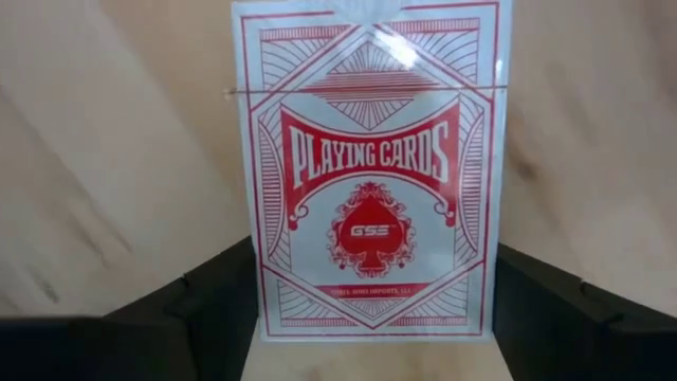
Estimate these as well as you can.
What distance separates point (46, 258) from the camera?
0.124 m
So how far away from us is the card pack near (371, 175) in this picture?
0.087 m
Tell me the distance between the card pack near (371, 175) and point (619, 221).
0.084 m
